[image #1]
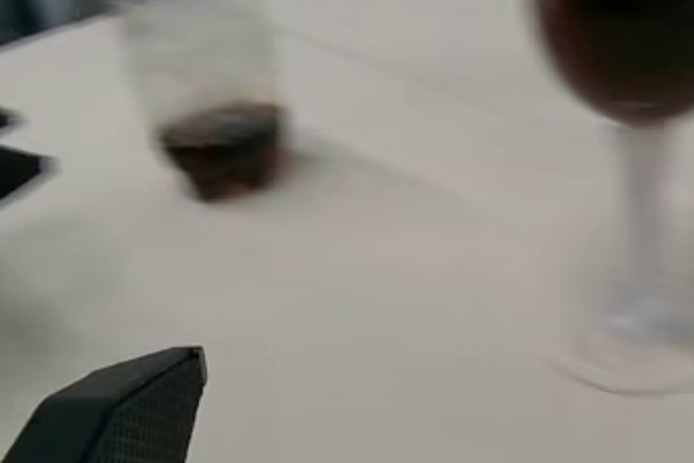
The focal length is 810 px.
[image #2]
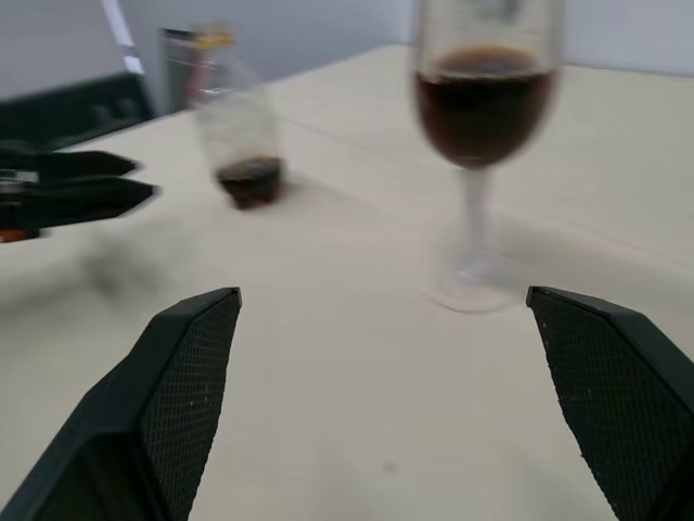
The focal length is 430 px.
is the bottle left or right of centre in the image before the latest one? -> left
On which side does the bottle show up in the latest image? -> left
